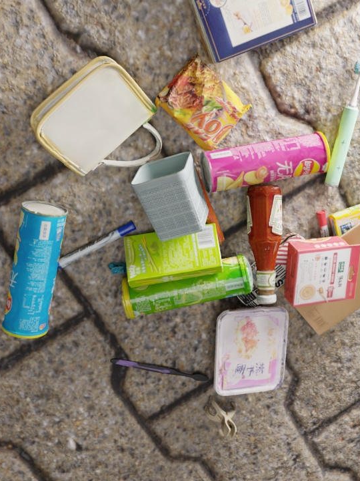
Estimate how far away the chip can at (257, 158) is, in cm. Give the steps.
Edges: (202, 172), (328, 150)
Actual size parallel to the image plane ≈ 21.6 cm
Size in pixels = sqrt((328 - 202)^2 + (172 - 150)^2) = 128 px
Focal length ≈ 610 px
Depth = focal length * actual size / size in pixels = 610 * 21.6 / 128 = 102.9 cm
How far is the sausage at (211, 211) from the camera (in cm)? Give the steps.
Edges: (195, 171), (223, 241)
Actual size parallel to the image plane ≈ 13.0 cm
Size in pixels = sqrt((223 - 195)^2 + (241 - 171)^2) = 75 px
Depth = focal length * actual size / size in pixels = 610 * 13.0 / 75 = 105.7 cm
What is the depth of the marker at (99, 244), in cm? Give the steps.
Edges: (58, 264), (134, 224)
Actual size parallel to the image plane ≈ 14.3 cm
Size in pixels = sqrt((134 - 58)^2 + (264 - 224)^2) = 86 px
Depth = focal length * actual size / size in pixels = 610 * 14.3 / 86 = 101.4 cm
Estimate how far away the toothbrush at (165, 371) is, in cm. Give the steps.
Edges: (110, 360), (209, 378)
Actual size parallel to the image plane ≈ 18.6 cm
Size in pixels = sqrt((209 - 110)^2 + (378 - 360)^2) = 101 px
Depth = focal length * actual size / size in pixels = 610 * 18.6 / 101 = 112.3 cm
